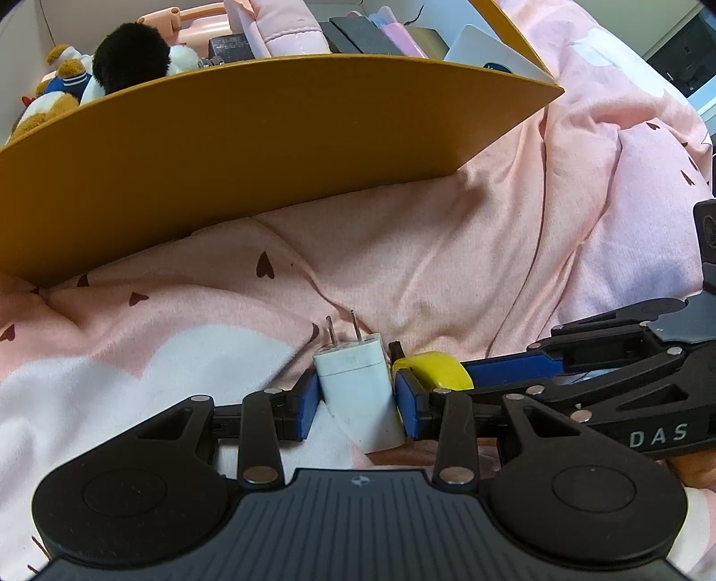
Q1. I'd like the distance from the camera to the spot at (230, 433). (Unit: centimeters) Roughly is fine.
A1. Roughly 9 centimeters from the viewpoint.

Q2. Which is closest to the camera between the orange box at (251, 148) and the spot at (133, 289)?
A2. The orange box at (251, 148).

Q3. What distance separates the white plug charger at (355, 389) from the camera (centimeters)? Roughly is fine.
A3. The depth is 14 centimeters.

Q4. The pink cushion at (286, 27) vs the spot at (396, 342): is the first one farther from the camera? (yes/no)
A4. No.

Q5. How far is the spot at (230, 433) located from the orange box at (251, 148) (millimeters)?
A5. It's about 100 millimeters.

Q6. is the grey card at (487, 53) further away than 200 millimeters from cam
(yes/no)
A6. No.

